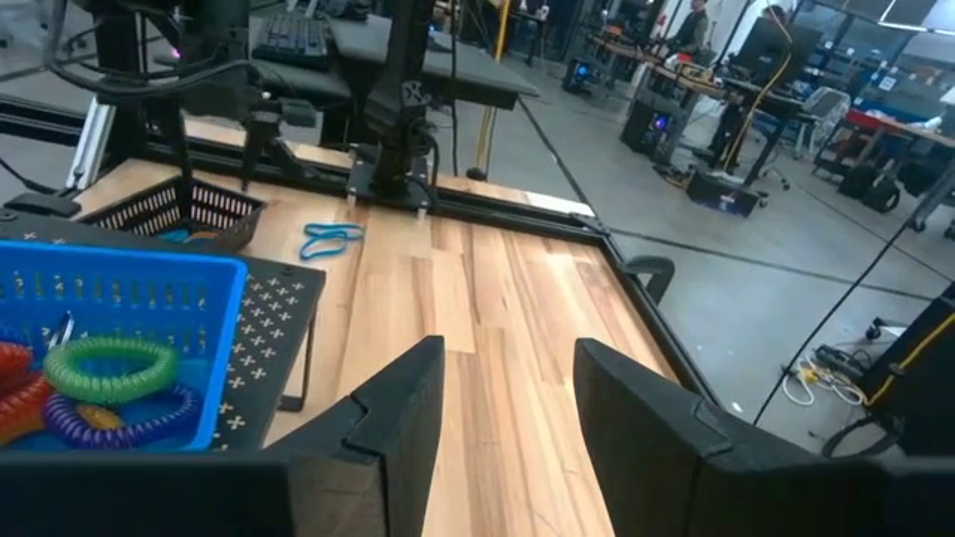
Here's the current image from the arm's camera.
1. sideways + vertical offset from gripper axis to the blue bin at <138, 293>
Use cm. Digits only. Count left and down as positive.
+16.8, +3.3
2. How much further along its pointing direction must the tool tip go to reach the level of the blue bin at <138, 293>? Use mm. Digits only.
112
